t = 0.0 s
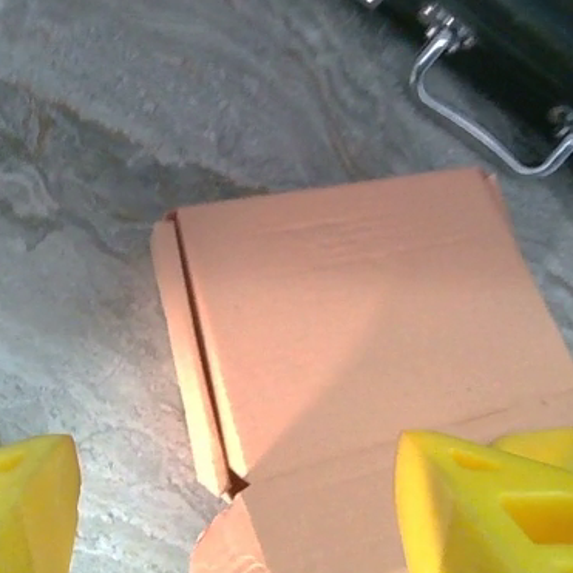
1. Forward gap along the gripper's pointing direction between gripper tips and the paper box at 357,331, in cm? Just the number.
12.0
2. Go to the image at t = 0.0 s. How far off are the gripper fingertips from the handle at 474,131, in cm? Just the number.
29.8
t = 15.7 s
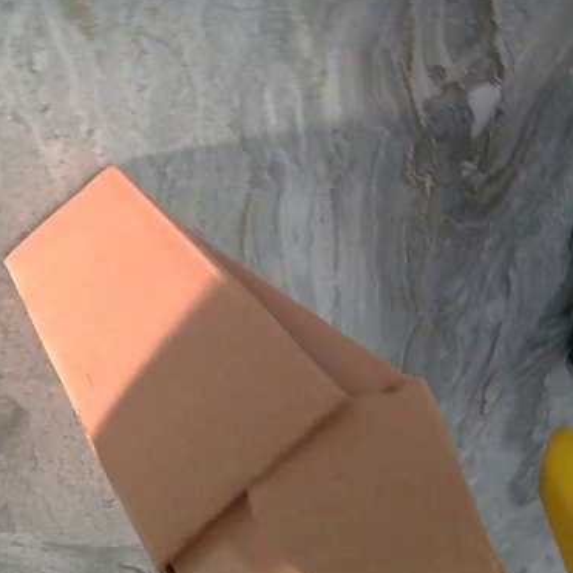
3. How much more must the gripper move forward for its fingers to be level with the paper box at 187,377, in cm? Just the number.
2.1
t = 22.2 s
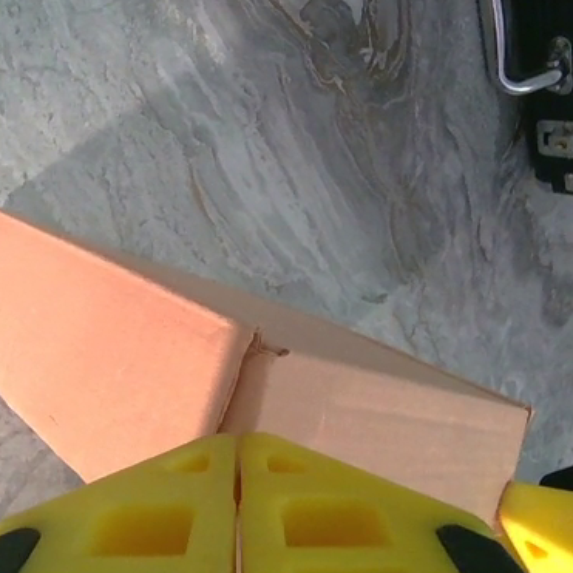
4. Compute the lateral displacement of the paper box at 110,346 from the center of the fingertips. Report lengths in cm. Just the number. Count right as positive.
-2.3
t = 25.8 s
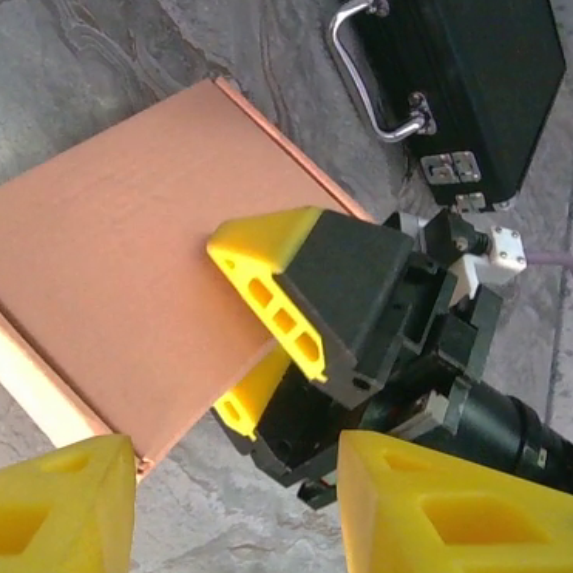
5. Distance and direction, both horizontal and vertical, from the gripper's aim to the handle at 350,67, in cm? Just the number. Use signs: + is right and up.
(+7.7, +0.2)
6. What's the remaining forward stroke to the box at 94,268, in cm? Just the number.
10.9
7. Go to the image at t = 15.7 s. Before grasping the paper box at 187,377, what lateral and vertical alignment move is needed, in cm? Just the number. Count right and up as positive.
(-0.8, +0.1)
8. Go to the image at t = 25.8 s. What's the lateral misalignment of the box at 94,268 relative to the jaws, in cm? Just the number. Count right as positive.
-4.6
